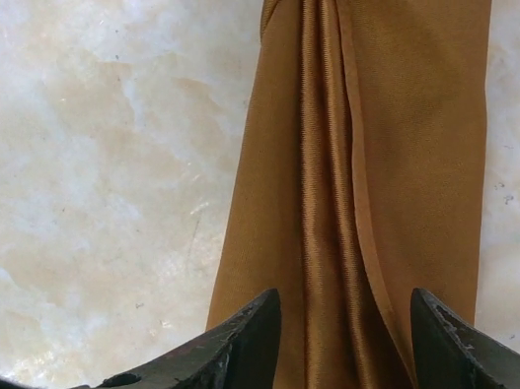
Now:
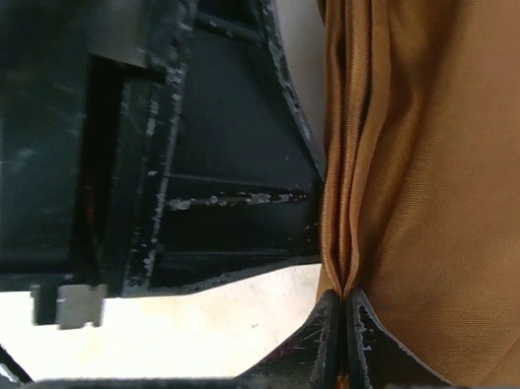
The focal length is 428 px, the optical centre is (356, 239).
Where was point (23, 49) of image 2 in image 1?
moved
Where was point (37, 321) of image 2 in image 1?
moved
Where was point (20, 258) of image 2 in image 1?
moved
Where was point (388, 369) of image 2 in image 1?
on the gripper
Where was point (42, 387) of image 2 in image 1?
on the gripper
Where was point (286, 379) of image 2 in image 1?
on the gripper
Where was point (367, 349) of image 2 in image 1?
on the gripper
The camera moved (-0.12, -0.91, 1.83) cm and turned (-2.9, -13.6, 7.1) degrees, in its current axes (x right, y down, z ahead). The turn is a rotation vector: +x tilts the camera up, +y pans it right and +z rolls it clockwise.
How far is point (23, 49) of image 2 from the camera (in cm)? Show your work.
In image 1: it moved, so can't triangulate
Depth ~ 6.0 cm
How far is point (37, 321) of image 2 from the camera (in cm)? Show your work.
In image 1: it moved, so can't triangulate
Depth ~ 7.0 cm
